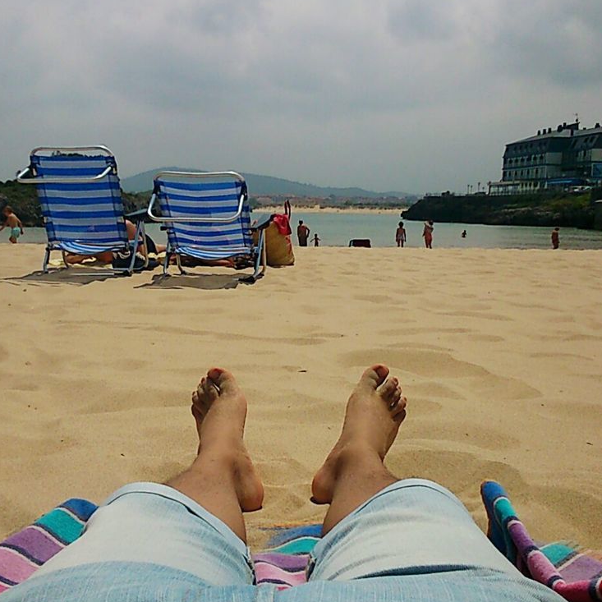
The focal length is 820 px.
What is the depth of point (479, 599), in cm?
117.1
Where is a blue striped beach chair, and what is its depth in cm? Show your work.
Pixel: (82, 204)
Edge pixels: (48, 148), (125, 274)
Apparent size = √((125 − 48)² + (274 − 148)²) = 148 px
True size ≈ 84.0 cm
Depth = focal length × true size ÷ apparent size = 820 × 84.0 ÷ 148 = 465.4 cm
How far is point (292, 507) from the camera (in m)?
1.777
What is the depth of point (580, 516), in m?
1.711
